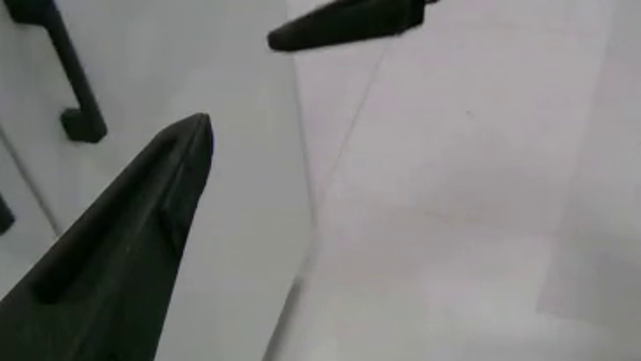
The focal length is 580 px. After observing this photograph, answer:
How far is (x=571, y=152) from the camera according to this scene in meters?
1.087

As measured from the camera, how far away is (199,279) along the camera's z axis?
24.27 inches

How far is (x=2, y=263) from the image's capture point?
36.7 centimetres

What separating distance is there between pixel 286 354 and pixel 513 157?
57.2cm

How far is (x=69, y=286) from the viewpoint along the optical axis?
0.291 ft

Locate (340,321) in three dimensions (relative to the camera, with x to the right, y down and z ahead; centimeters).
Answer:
(3.3, 21.0, 86.8)

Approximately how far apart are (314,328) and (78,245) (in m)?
0.799

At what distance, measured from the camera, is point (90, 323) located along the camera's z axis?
80 millimetres

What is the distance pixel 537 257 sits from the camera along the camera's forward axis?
91.6cm

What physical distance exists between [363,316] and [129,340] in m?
0.807

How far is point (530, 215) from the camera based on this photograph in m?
0.981

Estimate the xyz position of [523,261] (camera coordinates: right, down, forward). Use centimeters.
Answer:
(33.3, 13.3, 91.3)

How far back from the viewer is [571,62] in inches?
51.73

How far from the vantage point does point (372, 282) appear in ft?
2.974

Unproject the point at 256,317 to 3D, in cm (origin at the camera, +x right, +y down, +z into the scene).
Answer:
(-8.0, 17.6, 76.1)
